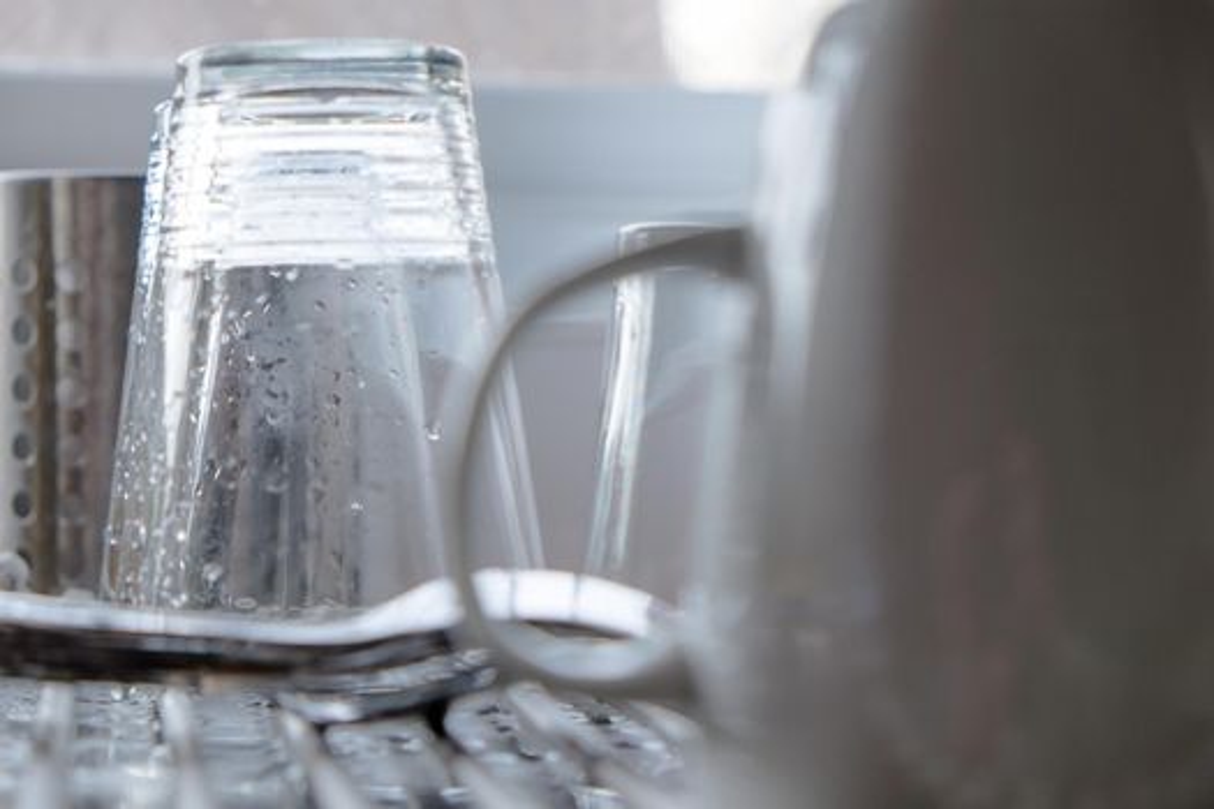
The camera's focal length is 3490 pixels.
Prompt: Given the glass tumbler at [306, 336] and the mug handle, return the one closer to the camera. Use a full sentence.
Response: Between the glass tumbler at [306, 336] and the mug handle, the one closer to the camera is the mug handle.

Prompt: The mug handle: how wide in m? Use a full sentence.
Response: To grasp the mug handle, the gripper must open about 0.043m.

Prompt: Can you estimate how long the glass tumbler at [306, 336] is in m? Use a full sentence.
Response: The actual length of the glass tumbler at [306, 336] is close to 0.119m.

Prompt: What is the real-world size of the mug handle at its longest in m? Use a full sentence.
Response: Measured end to end, the mug handle is approximately 0.066m.

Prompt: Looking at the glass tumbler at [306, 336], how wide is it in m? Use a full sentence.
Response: The true width of the glass tumbler at [306, 336] is 0.079m.

